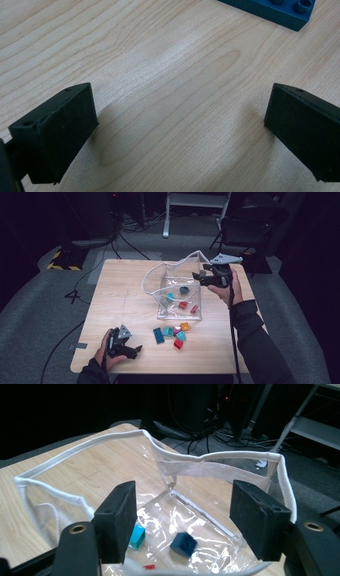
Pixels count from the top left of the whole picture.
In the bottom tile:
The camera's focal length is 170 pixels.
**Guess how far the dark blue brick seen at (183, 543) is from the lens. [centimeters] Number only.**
30.1

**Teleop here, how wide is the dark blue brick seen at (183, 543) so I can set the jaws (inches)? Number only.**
1.5

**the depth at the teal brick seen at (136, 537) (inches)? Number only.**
11.6

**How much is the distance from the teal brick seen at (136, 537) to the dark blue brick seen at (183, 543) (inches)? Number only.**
3.2

